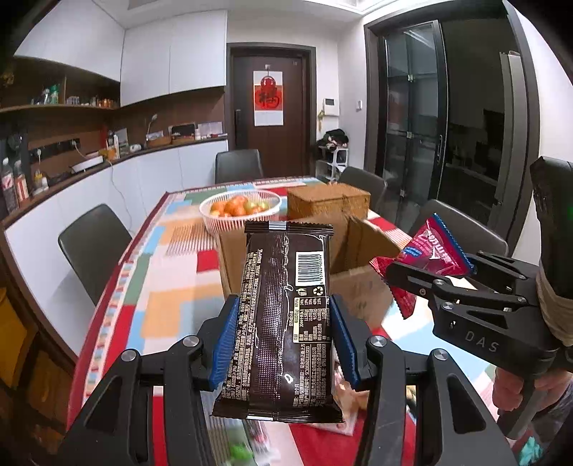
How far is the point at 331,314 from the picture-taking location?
0.111 metres

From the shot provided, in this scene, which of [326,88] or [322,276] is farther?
[326,88]

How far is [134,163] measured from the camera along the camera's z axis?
5.028 ft

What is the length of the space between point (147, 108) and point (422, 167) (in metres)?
2.539

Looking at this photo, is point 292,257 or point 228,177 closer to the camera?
point 292,257

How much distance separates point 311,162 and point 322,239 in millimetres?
2466

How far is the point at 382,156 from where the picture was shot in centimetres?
178.4

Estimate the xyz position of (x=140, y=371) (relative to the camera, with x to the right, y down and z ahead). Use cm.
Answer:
(-5.4, 4.8, 5.9)

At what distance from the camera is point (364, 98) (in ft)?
5.412

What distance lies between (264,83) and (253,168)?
1.183 m

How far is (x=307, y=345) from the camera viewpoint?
0.339ft

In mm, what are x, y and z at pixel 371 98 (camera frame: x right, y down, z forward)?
(790, -1312, 1549)

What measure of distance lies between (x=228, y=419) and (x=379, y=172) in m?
2.138

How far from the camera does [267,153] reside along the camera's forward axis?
7.793 feet

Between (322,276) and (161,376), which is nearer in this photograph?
(161,376)

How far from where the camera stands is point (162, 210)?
0.846m

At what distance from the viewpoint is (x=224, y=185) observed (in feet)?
3.777

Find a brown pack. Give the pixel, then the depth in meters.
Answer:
(284,315), 0.114 meters
